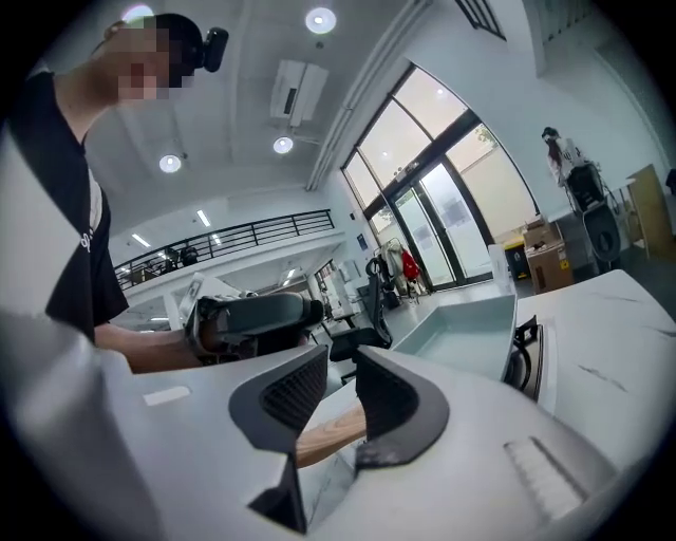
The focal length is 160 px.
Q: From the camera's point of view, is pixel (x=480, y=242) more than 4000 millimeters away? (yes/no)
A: no
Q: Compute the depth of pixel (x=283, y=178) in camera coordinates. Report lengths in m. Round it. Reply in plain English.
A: The camera sees pixel (x=283, y=178) at a depth of 4.32 meters.
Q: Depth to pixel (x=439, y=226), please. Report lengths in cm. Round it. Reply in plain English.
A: Looking through the camera, pixel (x=439, y=226) is about 259 centimeters away.
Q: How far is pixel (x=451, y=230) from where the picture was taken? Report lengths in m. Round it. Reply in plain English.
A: Pixel (x=451, y=230) lies at roughly 2.44 meters from the camera.
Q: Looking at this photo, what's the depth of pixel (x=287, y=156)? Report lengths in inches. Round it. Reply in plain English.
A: From the lens, pixel (x=287, y=156) is about 158 inches away.
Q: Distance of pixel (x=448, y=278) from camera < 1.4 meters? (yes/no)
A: no
